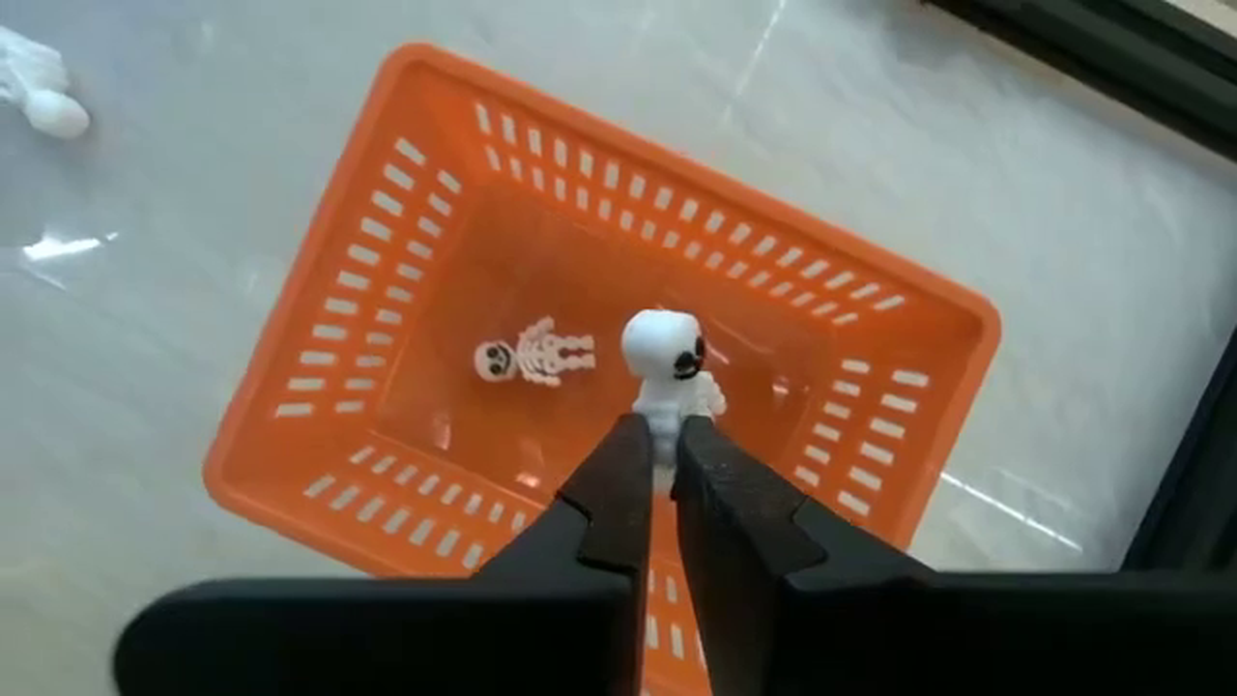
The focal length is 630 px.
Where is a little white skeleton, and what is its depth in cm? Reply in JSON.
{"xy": [547, 354], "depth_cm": 18.4}
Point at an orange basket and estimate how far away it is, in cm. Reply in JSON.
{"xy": [509, 215], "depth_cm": 19.3}
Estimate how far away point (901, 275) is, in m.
0.142
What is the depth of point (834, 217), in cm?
20.1
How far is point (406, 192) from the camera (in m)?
0.162
